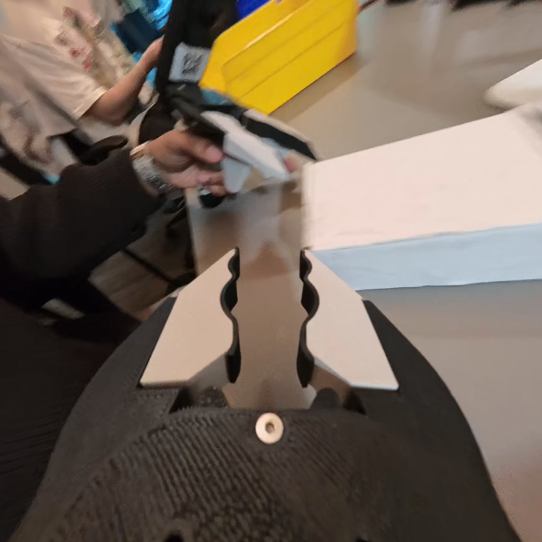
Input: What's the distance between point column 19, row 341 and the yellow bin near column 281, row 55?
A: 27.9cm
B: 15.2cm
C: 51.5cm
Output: C: 51.5cm
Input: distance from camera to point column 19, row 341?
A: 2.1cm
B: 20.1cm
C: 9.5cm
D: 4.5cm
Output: B: 20.1cm
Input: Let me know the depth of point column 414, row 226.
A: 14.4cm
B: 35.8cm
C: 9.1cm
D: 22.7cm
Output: A: 14.4cm
